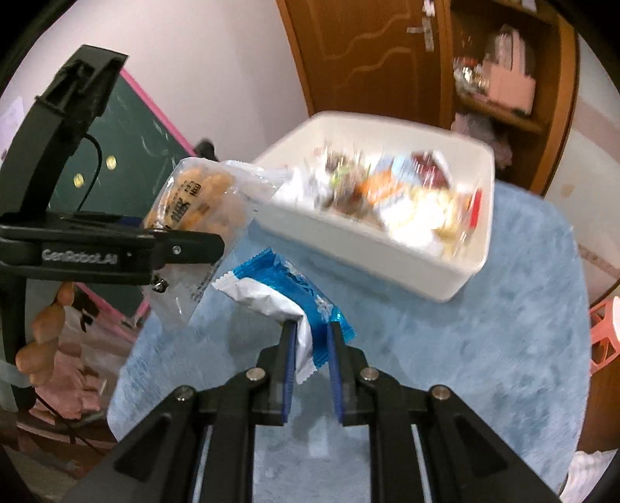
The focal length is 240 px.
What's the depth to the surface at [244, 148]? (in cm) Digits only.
106.1

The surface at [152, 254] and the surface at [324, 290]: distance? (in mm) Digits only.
214

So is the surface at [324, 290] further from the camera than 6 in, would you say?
Yes.

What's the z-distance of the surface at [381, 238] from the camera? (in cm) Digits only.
20.8

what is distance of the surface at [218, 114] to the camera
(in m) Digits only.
0.842

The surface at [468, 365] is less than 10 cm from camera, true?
No.

